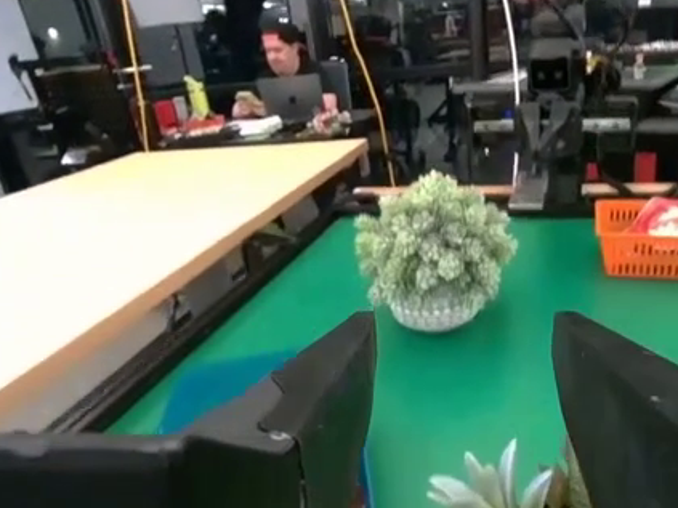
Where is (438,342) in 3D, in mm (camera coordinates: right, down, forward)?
(94, 83, 481)

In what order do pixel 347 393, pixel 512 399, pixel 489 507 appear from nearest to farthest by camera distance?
pixel 347 393 < pixel 489 507 < pixel 512 399

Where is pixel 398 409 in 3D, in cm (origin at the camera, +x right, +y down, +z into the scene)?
(4.7, 12.2, 40.5)

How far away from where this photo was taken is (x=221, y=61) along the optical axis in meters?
3.357

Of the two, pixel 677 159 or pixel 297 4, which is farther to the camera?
pixel 297 4

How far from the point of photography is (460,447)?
0.356 m

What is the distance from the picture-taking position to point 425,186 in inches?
18.67

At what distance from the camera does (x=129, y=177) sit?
133.4 cm

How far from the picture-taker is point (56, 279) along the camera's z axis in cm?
73.5

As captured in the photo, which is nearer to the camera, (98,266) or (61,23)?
(98,266)

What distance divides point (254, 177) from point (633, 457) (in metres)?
1.121

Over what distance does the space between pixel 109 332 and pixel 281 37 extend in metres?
2.372

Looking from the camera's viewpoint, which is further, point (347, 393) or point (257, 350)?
point (257, 350)

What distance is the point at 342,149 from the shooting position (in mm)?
1299

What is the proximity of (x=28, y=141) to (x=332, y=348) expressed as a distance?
4.216 meters

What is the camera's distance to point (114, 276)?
711mm

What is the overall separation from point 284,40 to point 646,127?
211.4cm

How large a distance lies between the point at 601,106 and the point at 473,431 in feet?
1.242

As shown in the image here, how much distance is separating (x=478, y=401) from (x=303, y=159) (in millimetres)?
939

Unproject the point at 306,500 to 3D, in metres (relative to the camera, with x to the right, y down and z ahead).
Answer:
(-0.004, 0.030, 0.063)

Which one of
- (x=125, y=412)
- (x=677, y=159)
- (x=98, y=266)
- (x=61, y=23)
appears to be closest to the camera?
(x=125, y=412)

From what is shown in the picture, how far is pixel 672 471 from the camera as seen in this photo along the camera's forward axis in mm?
61

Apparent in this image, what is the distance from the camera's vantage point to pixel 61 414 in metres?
0.520
